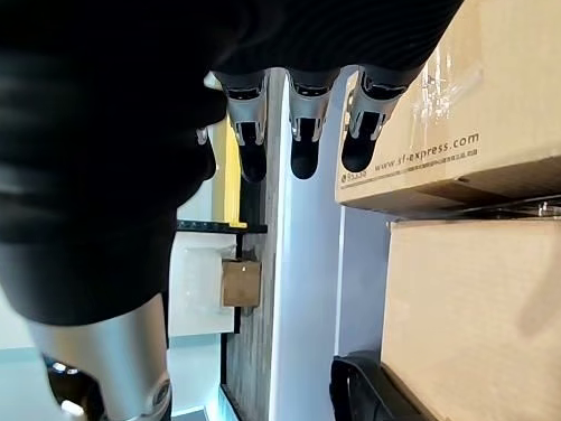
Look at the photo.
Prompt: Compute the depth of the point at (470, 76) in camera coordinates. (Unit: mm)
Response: 241

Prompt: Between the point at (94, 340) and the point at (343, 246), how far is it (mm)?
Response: 367

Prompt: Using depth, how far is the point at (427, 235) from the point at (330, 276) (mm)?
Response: 136

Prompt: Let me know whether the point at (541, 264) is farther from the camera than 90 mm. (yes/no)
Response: yes

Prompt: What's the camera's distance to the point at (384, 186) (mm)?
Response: 317

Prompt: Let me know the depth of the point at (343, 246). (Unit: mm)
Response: 424

